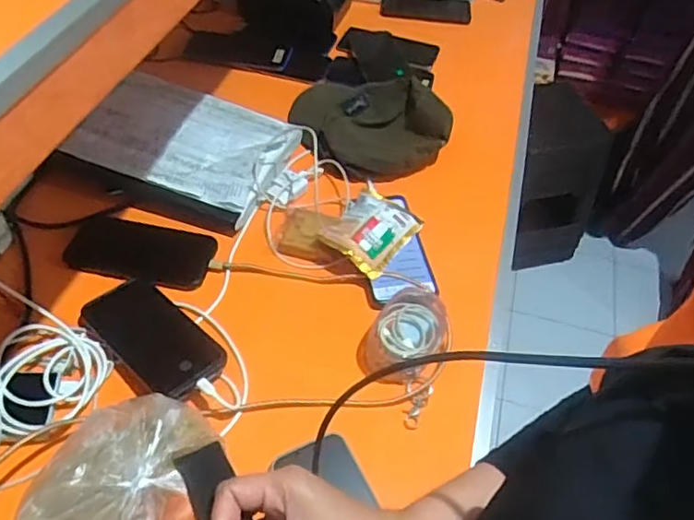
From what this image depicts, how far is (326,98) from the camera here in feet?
3.141

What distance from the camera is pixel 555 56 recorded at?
6.877 feet

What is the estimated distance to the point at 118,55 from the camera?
442 millimetres

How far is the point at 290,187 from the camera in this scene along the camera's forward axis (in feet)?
2.581

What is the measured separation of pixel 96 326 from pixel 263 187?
10.88 inches

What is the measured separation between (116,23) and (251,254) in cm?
34.2

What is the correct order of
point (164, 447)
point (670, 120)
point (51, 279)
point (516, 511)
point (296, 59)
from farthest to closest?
point (670, 120), point (296, 59), point (51, 279), point (164, 447), point (516, 511)

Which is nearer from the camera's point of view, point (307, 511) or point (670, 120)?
point (307, 511)

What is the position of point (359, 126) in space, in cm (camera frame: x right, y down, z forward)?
(1.7, -18.8, 85.6)

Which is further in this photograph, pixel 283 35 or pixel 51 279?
pixel 283 35

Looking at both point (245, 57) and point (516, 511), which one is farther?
point (245, 57)

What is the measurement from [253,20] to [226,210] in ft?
1.651

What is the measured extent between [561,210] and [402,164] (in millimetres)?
1092

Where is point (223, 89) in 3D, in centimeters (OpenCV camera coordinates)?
(-20.6, -28.5, 101.8)

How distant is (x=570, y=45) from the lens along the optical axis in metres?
2.049

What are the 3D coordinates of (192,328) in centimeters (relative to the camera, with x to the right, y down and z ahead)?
(-16.1, 7.1, 63.3)

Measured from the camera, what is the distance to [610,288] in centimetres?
186.8

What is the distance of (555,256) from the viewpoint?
192.1 cm

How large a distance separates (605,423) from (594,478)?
0.027 meters

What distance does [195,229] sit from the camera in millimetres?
749

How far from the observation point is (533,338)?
5.488 ft

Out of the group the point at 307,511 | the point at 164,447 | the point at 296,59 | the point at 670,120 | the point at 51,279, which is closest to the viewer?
the point at 307,511

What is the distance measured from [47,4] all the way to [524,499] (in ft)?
1.816
